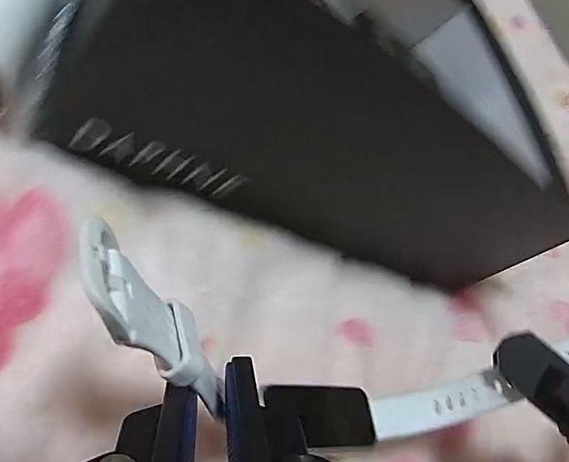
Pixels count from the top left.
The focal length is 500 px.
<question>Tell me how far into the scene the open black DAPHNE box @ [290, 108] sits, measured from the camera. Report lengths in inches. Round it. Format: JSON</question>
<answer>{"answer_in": 6}</answer>
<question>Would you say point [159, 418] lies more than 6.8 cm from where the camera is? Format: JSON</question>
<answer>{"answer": true}</answer>
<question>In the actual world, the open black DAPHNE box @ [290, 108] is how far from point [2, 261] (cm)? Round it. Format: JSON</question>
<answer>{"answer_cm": 10}</answer>
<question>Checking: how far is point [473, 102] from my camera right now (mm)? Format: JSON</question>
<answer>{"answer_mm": 363}</answer>
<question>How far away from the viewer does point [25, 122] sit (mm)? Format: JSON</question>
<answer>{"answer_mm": 151}</answer>
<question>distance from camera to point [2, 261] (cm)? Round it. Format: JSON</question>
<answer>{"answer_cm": 13}</answer>
